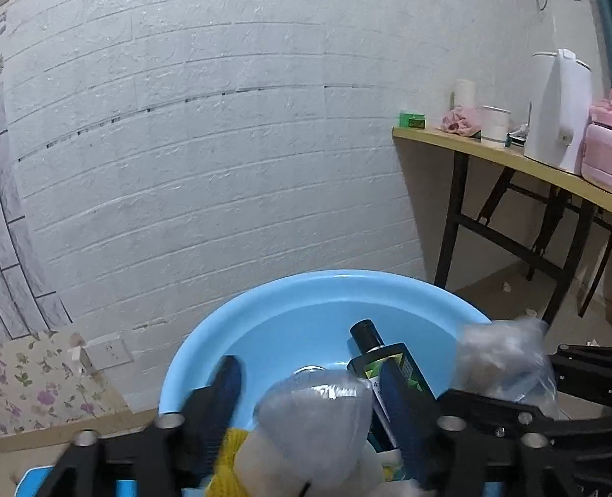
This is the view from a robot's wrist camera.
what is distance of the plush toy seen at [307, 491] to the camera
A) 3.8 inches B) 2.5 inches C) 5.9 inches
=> A) 3.8 inches
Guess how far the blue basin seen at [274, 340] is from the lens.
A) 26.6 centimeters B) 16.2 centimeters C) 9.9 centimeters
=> A) 26.6 centimeters
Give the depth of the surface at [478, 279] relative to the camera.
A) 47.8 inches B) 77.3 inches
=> A) 47.8 inches
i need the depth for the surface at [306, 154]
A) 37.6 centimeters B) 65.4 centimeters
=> B) 65.4 centimeters
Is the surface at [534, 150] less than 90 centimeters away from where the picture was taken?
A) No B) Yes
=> B) Yes
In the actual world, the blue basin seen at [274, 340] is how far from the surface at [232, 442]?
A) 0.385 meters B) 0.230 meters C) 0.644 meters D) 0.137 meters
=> D) 0.137 meters
